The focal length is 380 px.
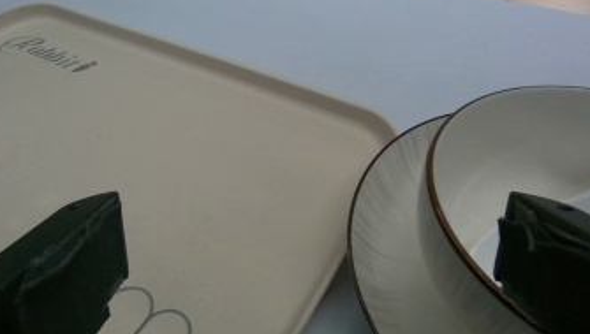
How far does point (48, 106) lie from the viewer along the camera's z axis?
0.876ft

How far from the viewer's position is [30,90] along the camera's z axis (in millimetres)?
280

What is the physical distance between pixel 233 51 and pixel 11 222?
0.20 m

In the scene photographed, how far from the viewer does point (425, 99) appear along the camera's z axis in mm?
276

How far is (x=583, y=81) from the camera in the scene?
289 millimetres

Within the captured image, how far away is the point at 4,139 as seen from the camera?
0.24 metres

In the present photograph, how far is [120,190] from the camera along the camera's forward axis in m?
0.21

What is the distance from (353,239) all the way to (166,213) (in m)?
0.10

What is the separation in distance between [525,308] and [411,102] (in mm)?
208

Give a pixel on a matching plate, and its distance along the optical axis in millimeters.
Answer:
[383, 255], 175 millimeters

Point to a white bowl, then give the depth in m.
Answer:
(539, 159), 0.178 m

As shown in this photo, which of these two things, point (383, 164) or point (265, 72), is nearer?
point (383, 164)

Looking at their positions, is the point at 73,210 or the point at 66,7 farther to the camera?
the point at 66,7

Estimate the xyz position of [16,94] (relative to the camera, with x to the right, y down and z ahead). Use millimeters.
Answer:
(-208, -55, 277)

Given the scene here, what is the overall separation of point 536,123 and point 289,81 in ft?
0.49

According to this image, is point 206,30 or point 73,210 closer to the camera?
point 73,210

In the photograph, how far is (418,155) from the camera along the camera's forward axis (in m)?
0.21

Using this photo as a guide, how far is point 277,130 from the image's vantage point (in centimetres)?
24.9

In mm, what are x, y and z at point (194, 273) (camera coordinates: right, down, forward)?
(-49, 51, 181)
